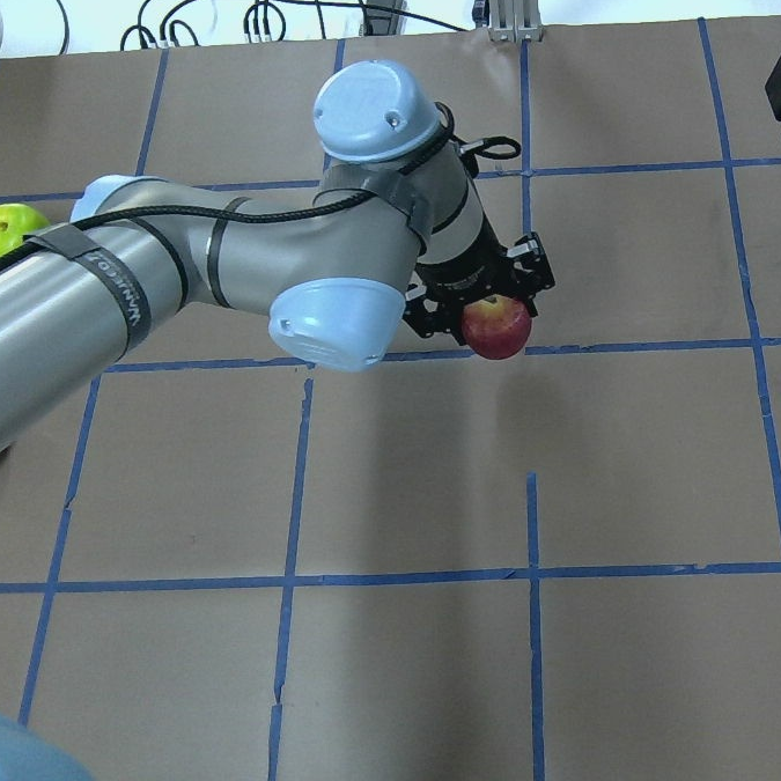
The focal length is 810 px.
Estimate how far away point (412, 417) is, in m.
0.862
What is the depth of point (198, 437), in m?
0.866
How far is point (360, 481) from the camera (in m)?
0.832
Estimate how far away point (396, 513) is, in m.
0.819
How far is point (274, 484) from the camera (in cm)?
83.8
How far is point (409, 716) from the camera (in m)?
0.739
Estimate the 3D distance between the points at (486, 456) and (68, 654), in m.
0.443
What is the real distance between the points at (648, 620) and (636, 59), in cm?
69.4
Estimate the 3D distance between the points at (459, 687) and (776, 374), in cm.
45.1
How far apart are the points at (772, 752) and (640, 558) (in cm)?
20.0
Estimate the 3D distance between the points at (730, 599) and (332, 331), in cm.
48.7
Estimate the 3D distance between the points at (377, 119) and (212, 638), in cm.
53.5
